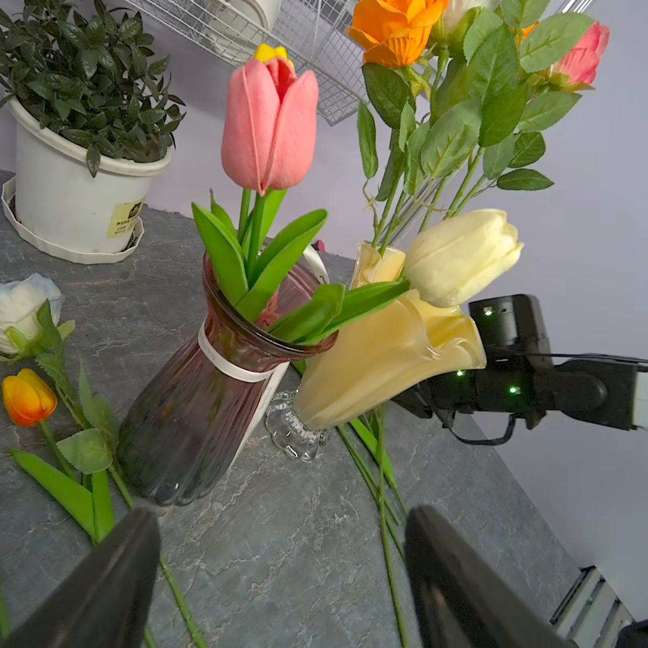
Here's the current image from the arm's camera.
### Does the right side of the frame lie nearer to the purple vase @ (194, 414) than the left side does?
No.

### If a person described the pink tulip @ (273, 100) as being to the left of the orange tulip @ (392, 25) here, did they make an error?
No.

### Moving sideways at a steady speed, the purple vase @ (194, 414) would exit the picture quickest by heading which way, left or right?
Left.

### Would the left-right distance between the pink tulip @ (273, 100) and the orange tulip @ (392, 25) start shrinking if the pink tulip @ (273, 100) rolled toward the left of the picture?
No.

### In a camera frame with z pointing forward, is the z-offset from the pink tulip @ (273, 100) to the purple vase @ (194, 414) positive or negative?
Positive.

